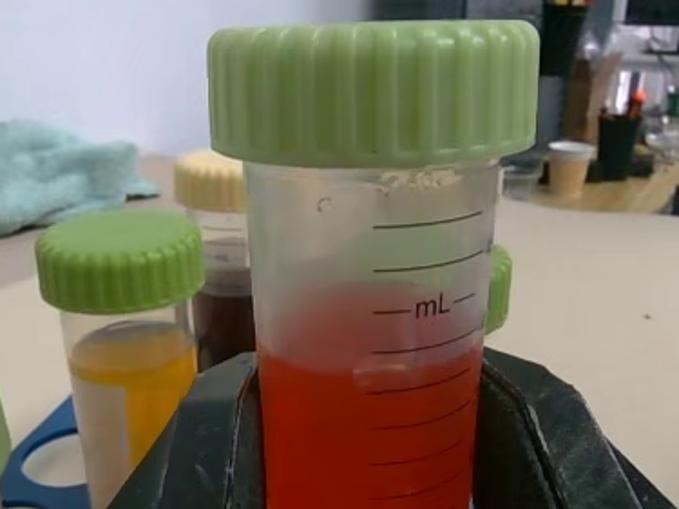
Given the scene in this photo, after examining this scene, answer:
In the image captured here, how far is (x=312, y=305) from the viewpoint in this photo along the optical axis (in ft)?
0.245

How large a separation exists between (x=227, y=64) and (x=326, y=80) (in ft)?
0.038

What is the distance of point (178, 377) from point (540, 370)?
3.79 inches

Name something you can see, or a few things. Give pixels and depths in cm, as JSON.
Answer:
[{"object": "green cap", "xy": [373, 96], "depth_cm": 6.5}]

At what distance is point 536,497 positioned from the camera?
0.066 meters

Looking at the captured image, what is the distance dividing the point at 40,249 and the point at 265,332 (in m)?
0.084

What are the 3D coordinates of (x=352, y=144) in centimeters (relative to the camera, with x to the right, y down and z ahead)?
(0.1, -1.0, 6.7)

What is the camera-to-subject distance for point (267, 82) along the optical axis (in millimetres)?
67

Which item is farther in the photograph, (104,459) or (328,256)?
(104,459)

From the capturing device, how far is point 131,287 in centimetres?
14.2

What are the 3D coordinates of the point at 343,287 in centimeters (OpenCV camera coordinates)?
(0.0, 0.3, 7.3)

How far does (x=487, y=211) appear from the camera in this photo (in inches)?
3.02

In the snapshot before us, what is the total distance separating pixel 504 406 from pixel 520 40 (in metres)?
0.038

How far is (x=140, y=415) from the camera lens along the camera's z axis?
0.155 meters

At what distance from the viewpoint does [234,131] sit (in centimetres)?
7.2

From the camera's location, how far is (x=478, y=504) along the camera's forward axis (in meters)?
0.087

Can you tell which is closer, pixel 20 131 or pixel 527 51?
pixel 527 51

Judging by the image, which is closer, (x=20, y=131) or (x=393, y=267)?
(x=393, y=267)
